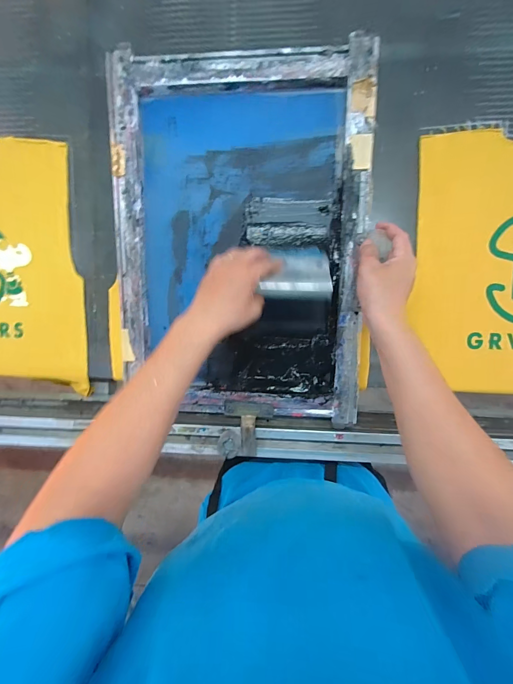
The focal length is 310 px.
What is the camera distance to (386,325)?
38.3cm

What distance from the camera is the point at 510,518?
26.3 centimetres

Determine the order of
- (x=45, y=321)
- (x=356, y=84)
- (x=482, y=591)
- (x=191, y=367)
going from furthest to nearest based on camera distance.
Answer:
1. (x=45, y=321)
2. (x=356, y=84)
3. (x=191, y=367)
4. (x=482, y=591)

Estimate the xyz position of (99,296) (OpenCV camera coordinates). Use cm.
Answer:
(-28.8, -8.3, 57.6)

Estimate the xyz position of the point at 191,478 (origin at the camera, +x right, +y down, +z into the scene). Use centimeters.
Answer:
(-29.4, 61.8, 142.9)

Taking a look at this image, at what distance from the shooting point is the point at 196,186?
52.0 centimetres

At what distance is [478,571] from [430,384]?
16.5 cm

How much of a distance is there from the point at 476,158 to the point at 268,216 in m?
0.336

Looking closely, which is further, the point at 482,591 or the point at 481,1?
the point at 481,1

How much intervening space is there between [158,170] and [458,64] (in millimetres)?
505

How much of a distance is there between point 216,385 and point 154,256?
250 mm

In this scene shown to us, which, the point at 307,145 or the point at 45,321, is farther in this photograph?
the point at 45,321

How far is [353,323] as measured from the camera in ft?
1.650

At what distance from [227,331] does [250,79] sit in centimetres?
38.4

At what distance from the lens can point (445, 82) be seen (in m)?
0.500

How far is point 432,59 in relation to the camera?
490 mm

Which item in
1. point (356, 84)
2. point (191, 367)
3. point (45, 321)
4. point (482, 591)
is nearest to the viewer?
point (482, 591)

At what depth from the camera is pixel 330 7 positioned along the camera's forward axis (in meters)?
0.510

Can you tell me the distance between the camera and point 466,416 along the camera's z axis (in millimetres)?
329

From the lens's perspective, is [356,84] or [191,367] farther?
[356,84]

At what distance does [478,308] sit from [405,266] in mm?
221

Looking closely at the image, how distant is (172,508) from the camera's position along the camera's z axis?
1400 mm

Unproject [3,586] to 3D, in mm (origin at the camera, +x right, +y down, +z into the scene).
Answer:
(-168, 163, 210)
